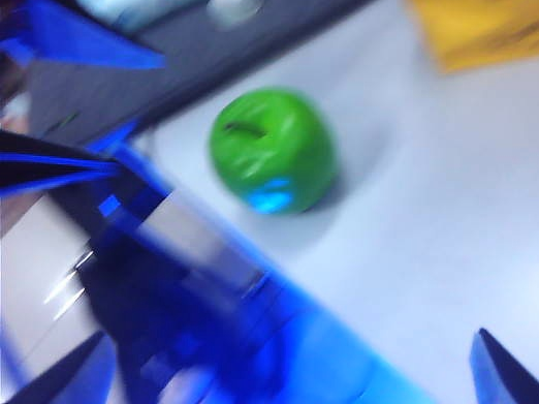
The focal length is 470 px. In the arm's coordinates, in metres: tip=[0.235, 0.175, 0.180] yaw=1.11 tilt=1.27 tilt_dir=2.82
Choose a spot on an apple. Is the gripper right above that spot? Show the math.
Apple: at (273, 151)
Spot straight below the gripper: below the picture
Error right in the picture ≈ -0.072 m
Error up in the picture ≈ 0.141 m
Picture right, in the arm's axes = (cos(yaw), sin(yaw)) = (cos(1.11), sin(1.11)) = (0.445, 0.896)
Picture up, in the arm's axes = (-sin(yaw), cos(yaw)) = (-0.896, 0.445)
Move = error right × picture right + error up × picture up = -0.072 × (0.445, 0.896) + 0.141 × (-0.896, 0.445) = (-0.158, -0.002) m
Goal = tip + move = (0.235, 0.175) + (-0.158, -0.002) = (0.077, 0.173) m
Distance to move = √((-0.158)² + (-0.002)²) = 0.158 m
Lined up (within 0.02 m)? 0.158 ≥ 0.02, so no
